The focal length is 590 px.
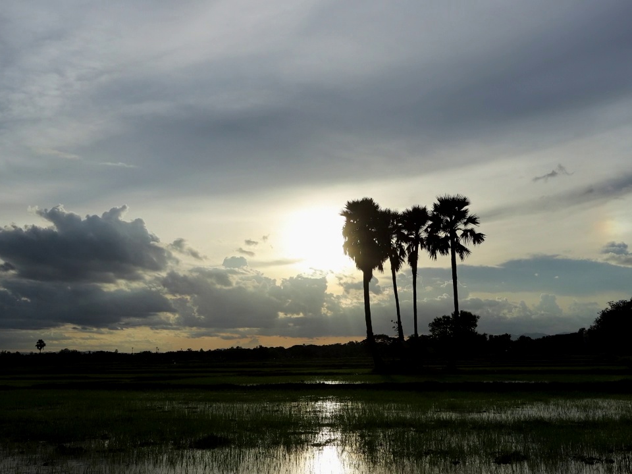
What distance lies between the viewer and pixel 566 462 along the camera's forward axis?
15.1 meters

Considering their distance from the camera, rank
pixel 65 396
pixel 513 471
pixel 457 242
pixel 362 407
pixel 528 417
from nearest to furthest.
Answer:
1. pixel 513 471
2. pixel 528 417
3. pixel 362 407
4. pixel 65 396
5. pixel 457 242

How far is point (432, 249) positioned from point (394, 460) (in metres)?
45.9

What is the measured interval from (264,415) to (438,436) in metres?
8.81

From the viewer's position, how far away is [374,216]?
208ft

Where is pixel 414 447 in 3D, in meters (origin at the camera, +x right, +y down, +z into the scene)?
(2.85, 6.10, 17.21)

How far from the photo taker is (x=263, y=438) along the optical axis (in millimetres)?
19250

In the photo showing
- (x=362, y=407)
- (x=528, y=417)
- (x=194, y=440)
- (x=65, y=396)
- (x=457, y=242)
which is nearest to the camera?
(x=194, y=440)

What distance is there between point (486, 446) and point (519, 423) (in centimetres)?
494

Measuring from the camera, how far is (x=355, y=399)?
31613 millimetres

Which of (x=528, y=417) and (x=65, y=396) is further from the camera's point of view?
(x=65, y=396)

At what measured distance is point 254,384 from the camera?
4499 cm

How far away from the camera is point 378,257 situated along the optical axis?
62.4m

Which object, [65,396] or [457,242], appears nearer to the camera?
[65,396]

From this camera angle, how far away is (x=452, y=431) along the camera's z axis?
19.8m

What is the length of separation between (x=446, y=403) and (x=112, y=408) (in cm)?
1618

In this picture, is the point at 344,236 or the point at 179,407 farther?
the point at 344,236

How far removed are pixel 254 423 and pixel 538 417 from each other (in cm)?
1111

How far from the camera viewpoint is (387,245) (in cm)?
6273

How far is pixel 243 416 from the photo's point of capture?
24864 mm

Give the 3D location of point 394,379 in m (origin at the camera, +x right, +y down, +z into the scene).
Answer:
(6.12, 11.09, 46.15)

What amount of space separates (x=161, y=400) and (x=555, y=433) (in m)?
21.6

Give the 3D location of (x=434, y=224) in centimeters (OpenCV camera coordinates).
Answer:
(1197, -129, 5986)
